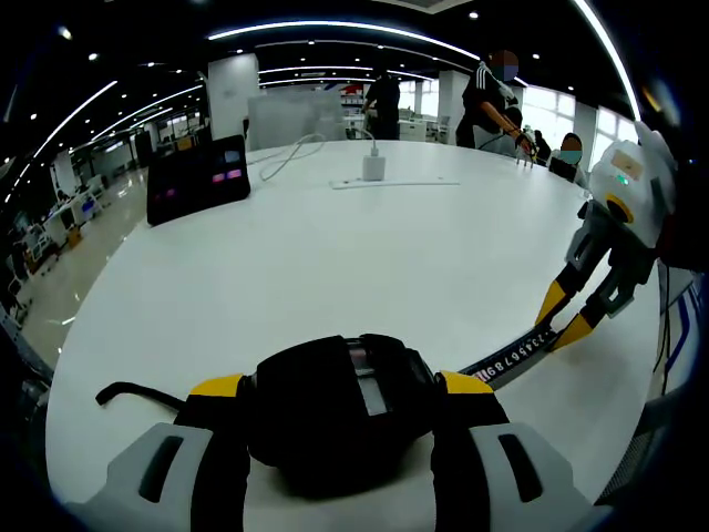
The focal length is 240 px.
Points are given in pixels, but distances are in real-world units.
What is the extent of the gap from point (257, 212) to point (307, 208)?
8.6cm

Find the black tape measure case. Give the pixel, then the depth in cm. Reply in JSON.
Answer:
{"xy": [343, 412], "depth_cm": 6.9}

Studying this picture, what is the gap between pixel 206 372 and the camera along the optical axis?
0.487 ft

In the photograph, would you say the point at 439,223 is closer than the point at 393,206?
Yes

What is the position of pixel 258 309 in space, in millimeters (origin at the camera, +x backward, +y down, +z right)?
(-204, 37, -84)

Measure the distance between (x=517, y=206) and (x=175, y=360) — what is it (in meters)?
0.651

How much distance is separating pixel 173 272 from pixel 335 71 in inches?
269.82

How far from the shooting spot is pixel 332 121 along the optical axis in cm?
93.9

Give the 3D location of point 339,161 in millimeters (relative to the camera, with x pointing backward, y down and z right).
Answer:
(-631, -315, -28)

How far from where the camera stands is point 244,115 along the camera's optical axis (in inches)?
127.26

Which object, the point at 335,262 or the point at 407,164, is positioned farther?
the point at 407,164

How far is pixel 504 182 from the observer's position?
585 millimetres

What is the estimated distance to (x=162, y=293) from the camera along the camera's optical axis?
0.213 meters

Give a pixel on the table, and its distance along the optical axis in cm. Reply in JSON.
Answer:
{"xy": [471, 205], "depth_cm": 40.3}

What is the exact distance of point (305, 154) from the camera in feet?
2.366

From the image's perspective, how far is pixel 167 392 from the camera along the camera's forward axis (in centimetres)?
12.7

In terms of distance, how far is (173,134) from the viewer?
10.887 ft

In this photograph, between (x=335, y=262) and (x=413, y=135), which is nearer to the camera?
(x=335, y=262)

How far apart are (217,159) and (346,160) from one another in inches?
14.90

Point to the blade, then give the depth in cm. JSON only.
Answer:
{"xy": [515, 356], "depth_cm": 14.5}
